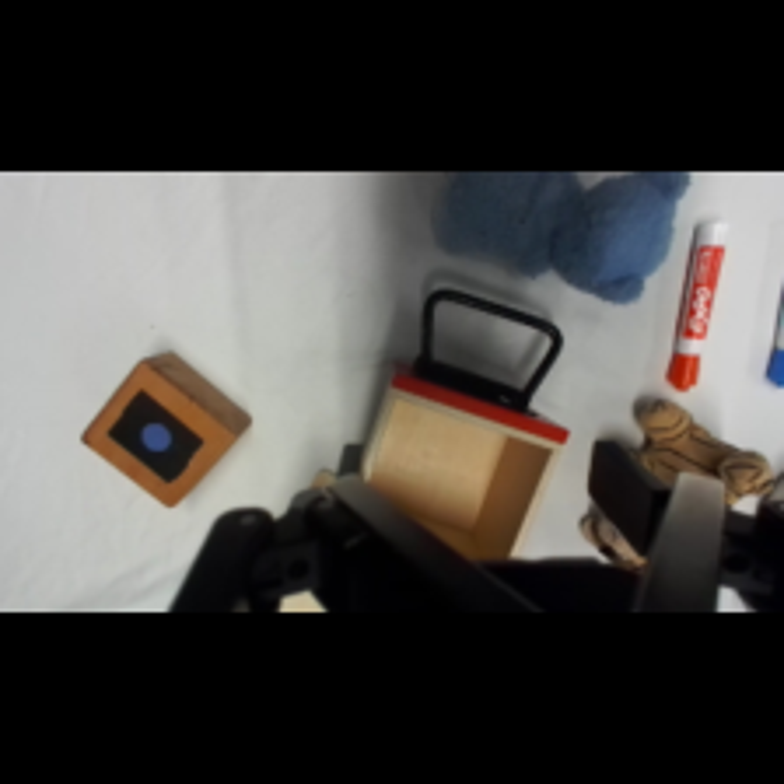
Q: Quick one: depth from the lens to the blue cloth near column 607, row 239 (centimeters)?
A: about 24.1 centimeters
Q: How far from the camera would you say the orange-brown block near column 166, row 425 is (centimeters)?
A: about 32.5 centimeters
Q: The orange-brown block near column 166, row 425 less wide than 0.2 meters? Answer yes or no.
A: yes
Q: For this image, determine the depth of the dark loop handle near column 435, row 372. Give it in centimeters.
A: about 32.8 centimeters
